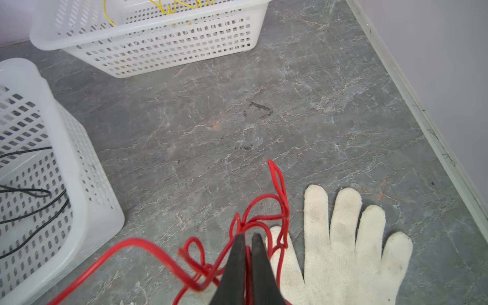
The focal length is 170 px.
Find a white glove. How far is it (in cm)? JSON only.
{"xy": [349, 275], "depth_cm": 19.8}
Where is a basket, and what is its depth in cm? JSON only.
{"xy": [153, 40], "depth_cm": 25.4}
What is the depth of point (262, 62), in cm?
31.9
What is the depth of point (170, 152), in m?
0.272
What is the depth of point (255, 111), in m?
0.286
